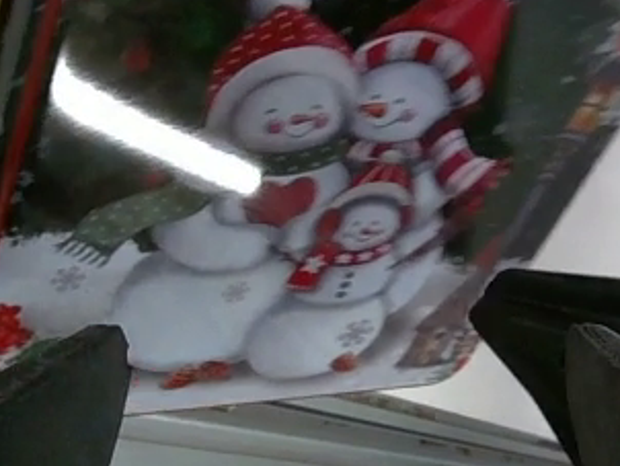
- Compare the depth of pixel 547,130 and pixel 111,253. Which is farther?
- Pixel 547,130.
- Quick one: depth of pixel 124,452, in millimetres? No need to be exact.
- ~349 millimeters.
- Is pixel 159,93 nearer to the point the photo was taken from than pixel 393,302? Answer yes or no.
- Yes.
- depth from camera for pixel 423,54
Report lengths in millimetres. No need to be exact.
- ~177 millimeters.
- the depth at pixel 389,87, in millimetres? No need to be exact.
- ~178 millimeters.
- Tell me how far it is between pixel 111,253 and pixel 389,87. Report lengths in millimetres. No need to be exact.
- ~70 millimeters.
